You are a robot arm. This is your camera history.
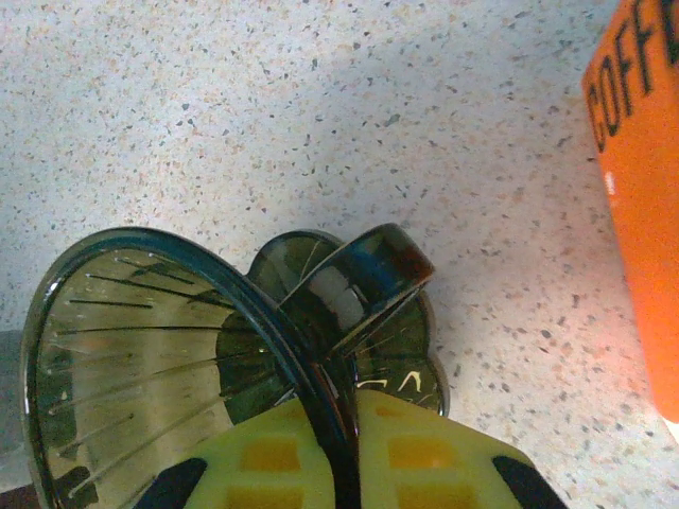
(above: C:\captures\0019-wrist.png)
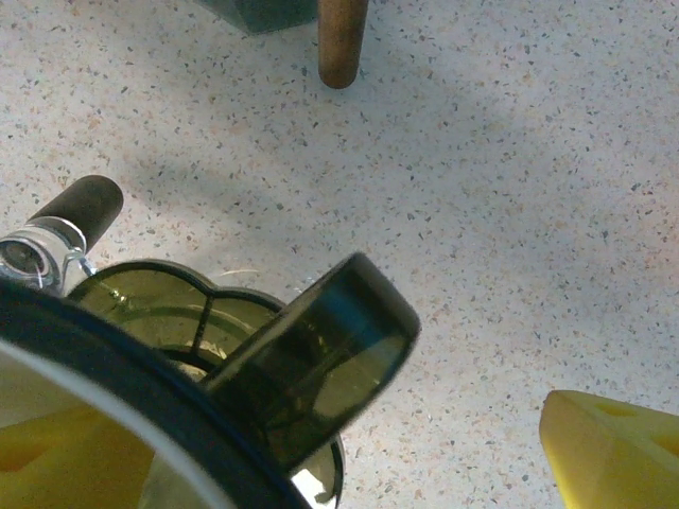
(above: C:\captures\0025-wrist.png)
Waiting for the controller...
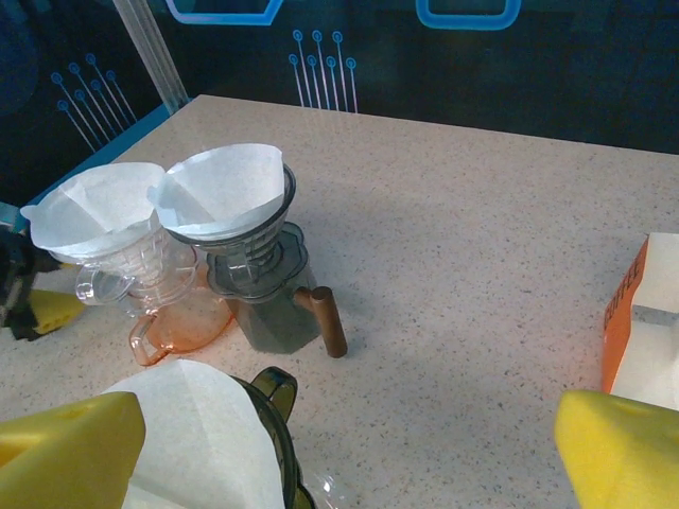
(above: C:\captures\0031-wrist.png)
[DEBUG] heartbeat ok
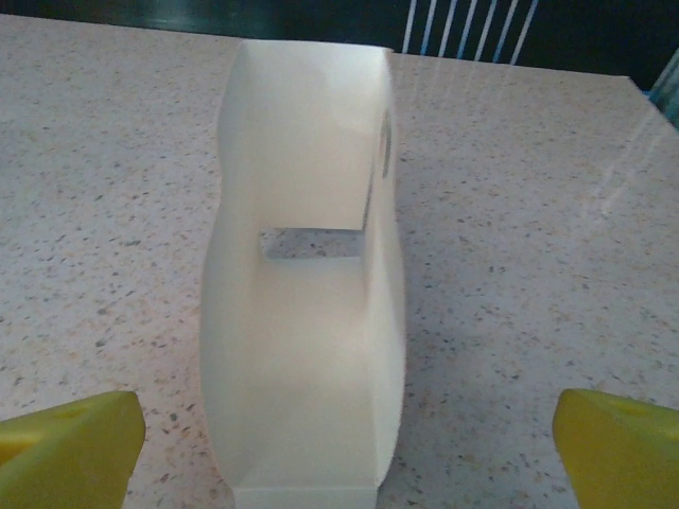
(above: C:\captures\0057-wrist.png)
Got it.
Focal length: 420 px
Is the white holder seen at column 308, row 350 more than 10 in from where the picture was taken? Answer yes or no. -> No.
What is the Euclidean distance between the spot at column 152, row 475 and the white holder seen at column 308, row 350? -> 3.0 in.
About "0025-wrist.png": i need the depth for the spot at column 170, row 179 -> 8.8 in.
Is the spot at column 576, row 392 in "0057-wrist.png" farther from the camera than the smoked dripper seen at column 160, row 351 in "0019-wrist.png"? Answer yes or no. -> No.
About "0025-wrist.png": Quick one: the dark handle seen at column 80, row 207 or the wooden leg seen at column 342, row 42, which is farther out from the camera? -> The wooden leg.
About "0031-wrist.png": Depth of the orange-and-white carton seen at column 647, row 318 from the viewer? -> 15.1 in.
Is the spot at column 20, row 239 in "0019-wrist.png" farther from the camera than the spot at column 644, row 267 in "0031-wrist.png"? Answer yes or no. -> No.
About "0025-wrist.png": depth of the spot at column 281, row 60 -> 8.8 in.
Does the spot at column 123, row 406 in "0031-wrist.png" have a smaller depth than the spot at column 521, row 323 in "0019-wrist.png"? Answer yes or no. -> Yes.
